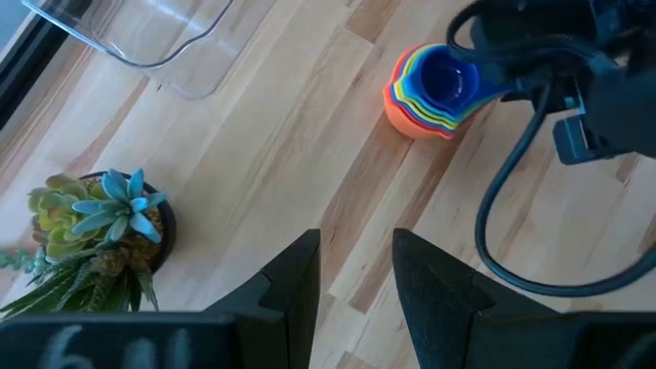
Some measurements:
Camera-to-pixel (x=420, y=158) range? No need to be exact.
35cm
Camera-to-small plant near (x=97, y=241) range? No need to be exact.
25cm
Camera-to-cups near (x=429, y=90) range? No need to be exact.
29cm
